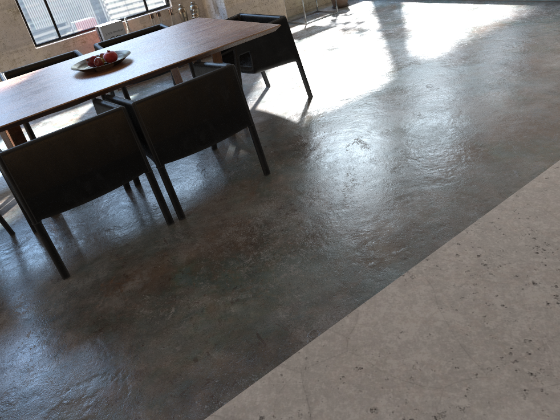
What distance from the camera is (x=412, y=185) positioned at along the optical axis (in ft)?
9.58

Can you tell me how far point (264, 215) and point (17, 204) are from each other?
2.03 m

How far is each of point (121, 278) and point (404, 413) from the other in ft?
7.47

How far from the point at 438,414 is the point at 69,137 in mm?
2508

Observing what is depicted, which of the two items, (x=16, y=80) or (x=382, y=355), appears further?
(x=16, y=80)

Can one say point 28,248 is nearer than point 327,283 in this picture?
No

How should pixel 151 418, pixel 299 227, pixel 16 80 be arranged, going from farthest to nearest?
pixel 16 80
pixel 299 227
pixel 151 418

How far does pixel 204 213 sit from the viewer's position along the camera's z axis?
3.11 metres

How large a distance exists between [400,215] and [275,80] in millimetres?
2872

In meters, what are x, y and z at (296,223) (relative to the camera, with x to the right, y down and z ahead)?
(0.09, 0.07, 2.82)

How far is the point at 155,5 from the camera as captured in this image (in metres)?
6.52

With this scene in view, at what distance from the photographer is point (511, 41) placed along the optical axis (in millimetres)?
4738

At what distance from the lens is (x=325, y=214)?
284 centimetres

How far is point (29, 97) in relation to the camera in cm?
330

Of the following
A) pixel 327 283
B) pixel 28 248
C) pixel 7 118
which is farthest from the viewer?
pixel 28 248

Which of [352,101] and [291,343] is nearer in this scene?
[291,343]

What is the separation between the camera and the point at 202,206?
3194 millimetres

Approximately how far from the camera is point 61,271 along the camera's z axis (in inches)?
109

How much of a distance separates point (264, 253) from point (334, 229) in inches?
15.5

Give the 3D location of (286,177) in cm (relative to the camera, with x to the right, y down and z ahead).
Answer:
(4, -21, 330)

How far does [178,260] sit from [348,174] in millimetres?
1178

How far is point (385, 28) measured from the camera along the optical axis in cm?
602

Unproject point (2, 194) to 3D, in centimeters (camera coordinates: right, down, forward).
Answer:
(-219, -13, 398)
